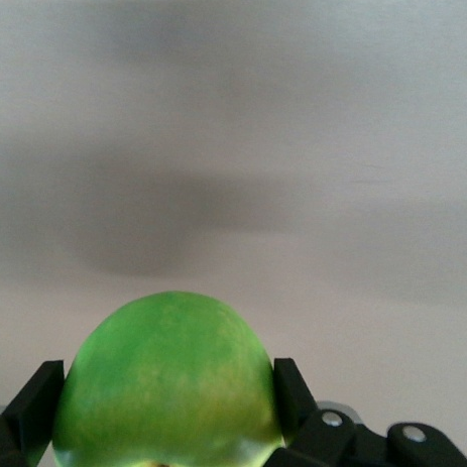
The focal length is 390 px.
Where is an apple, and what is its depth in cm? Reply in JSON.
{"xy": [168, 386], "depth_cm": 11.6}
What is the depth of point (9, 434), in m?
0.103
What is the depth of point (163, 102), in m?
0.241
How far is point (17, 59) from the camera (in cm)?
24.2
